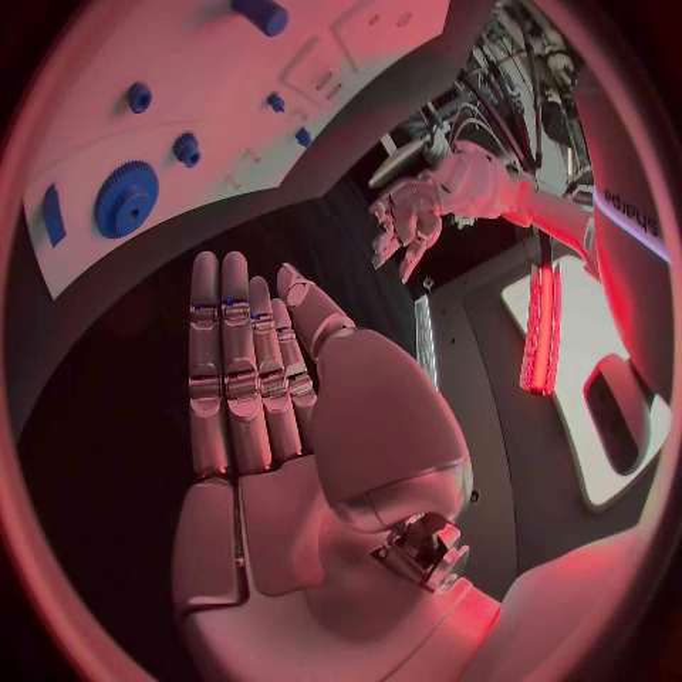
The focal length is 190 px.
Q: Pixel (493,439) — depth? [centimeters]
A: roughly 107 centimeters
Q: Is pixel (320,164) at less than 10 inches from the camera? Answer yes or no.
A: no
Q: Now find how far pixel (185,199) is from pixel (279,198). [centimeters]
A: roughly 30 centimeters
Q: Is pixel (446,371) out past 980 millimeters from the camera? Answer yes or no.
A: yes
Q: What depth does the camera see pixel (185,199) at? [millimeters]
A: roughly 160 millimeters
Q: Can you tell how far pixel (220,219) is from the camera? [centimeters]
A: roughly 28 centimeters
